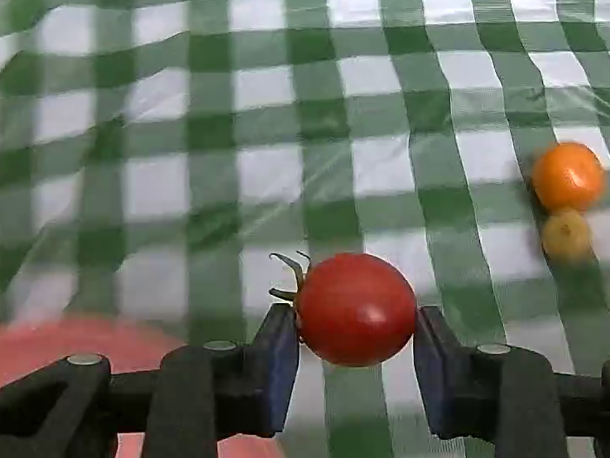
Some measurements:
Operator: Do you know how wide the red tomato at pixel (x=354, y=303) is in inches?
Robot: 1.1 inches
Operator: Is the red tomato at pixel (x=354, y=303) farther from the camera than the pink plate at pixel (x=9, y=351), or is it the other way around?
Robot: The pink plate
Operator: Kindly provide the distance between the red tomato at pixel (x=354, y=303) and the pink plate at pixel (x=9, y=351). (in inches)
Robot: 7.6 inches
